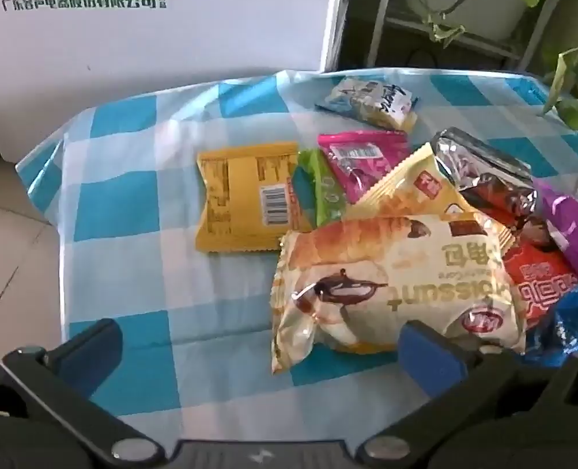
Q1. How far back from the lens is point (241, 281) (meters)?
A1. 0.236 m

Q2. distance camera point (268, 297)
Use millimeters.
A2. 232 mm

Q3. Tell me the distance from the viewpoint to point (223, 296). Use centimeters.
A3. 23.0 cm

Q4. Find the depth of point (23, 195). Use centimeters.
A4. 61.2 cm

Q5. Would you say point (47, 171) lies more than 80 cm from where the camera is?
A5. No

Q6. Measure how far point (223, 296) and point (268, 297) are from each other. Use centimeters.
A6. 2.5 cm

